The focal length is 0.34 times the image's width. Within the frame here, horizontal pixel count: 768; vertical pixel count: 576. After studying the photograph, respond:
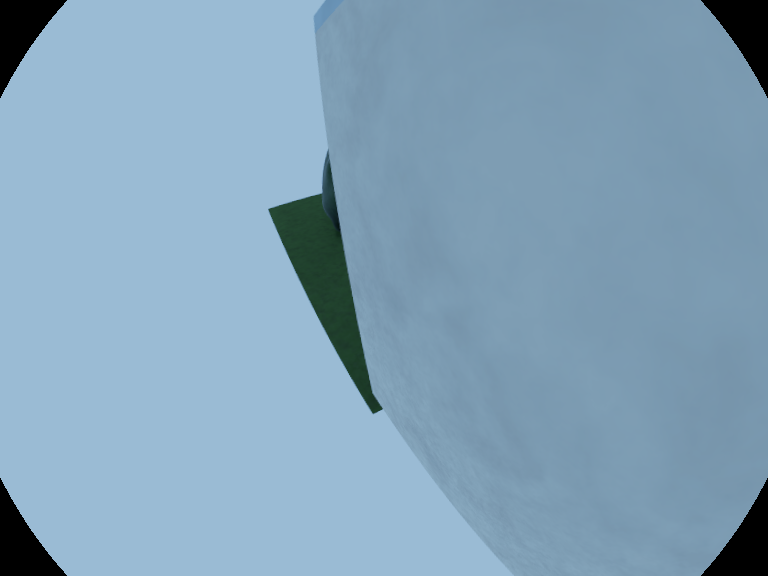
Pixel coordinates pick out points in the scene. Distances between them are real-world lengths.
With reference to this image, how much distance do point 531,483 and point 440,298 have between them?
65.3 cm

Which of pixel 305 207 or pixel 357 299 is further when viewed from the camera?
pixel 305 207

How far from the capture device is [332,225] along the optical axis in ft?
21.772

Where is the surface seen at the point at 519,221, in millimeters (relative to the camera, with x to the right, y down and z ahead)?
(227, -111, 382)

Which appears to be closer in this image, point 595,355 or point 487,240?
point 595,355

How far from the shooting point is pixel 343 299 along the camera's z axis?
4056mm

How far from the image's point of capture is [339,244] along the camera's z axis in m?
5.659

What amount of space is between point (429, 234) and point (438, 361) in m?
0.439

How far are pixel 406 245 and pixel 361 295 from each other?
67.3 cm

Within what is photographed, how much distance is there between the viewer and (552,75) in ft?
0.687

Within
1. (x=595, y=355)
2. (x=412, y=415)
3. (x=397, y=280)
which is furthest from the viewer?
(x=412, y=415)

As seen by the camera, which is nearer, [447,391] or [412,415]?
[447,391]

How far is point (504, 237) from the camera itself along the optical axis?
1.394 feet

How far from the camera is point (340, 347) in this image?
3252 millimetres

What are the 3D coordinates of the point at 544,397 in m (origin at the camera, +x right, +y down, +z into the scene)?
(0.340, 0.232, 0.439)

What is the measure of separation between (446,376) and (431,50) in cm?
91.0

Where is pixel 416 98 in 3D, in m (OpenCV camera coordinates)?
(0.072, -0.420, 0.462)

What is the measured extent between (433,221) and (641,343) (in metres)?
0.504

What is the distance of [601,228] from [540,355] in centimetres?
27.4

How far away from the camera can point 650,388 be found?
215 millimetres

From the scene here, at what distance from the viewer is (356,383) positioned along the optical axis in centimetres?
279.3

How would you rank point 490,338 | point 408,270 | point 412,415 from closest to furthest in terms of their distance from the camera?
point 490,338
point 408,270
point 412,415

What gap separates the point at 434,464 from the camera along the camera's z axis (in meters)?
1.353
